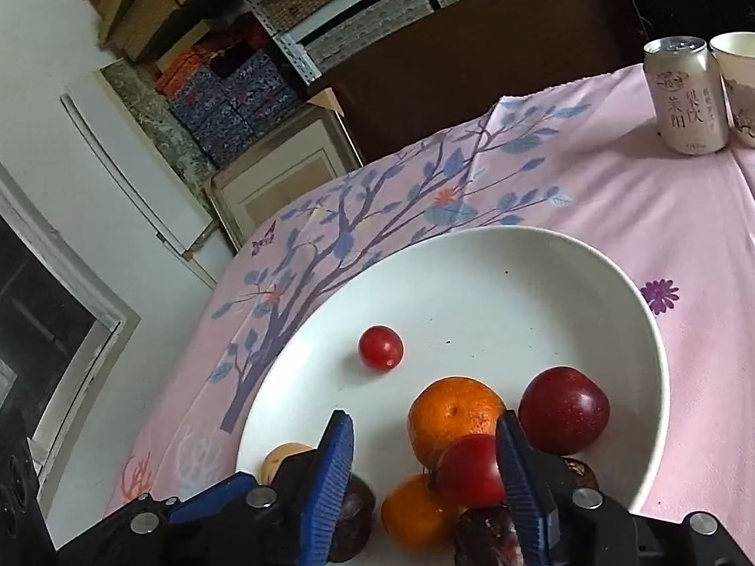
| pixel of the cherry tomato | (x=381, y=348) |
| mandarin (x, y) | (x=455, y=414) |
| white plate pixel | (x=554, y=292) |
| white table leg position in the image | Not in the image. |
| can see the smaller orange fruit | Yep. |
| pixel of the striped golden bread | Not in frame. |
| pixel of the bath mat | Bath mat not visible. |
